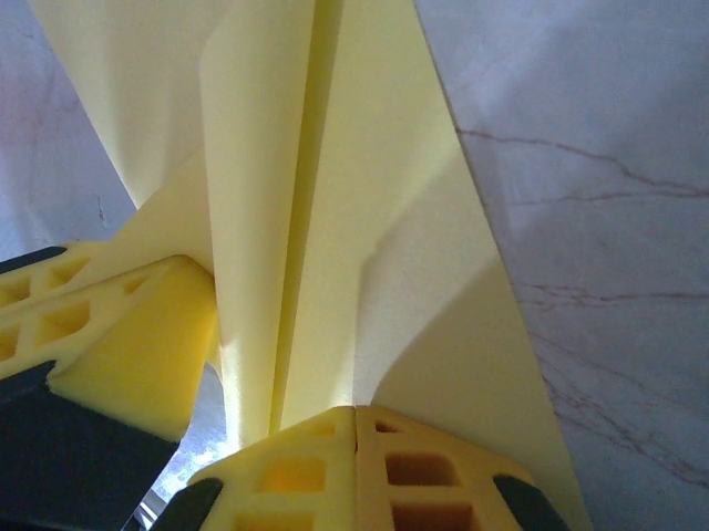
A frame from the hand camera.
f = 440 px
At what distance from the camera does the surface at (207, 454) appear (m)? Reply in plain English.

The surface at (207, 454) appears at a camera distance of 0.165 m.

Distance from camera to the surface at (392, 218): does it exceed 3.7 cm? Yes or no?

Yes

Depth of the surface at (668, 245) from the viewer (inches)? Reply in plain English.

In this image, the depth of the surface at (668, 245) is roughly 1.8 in.

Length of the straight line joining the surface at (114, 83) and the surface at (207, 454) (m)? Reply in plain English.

The estimated distance from the surface at (207, 454) to the surface at (114, 83) is 0.131 m.

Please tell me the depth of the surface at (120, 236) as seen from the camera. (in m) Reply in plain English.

Seen from the camera, the surface at (120, 236) lies at a depth of 0.097 m.

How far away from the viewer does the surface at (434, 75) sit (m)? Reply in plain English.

The z-distance from the camera to the surface at (434, 75) is 0.056 m.

